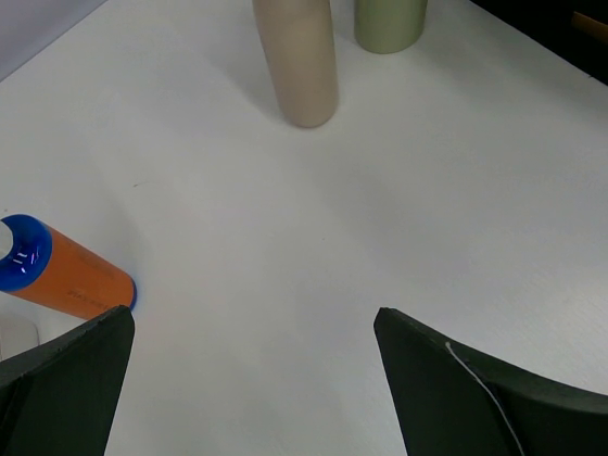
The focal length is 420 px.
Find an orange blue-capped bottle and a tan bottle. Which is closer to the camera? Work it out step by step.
Orange blue-capped bottle: at (27, 260), depth: about 28.2 cm
Tan bottle: at (295, 27), depth: about 31.8 cm
Depths: 28.2 < 31.8
Closer to the camera: orange blue-capped bottle
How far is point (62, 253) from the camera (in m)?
0.301
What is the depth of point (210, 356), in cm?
37.1
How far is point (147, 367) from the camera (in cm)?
38.1
